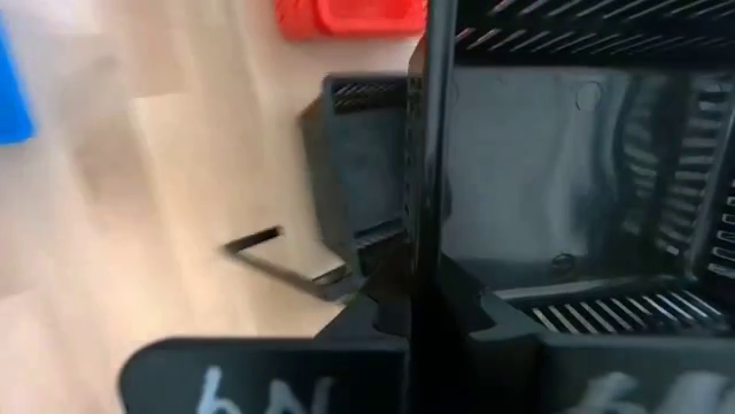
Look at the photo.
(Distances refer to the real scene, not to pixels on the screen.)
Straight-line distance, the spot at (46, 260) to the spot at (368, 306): 31 cm.
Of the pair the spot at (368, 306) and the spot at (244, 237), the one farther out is the spot at (244, 237).
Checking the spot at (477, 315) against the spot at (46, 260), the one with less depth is the spot at (477, 315).
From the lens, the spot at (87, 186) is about 28 cm away.
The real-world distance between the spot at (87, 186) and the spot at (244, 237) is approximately 13 cm.
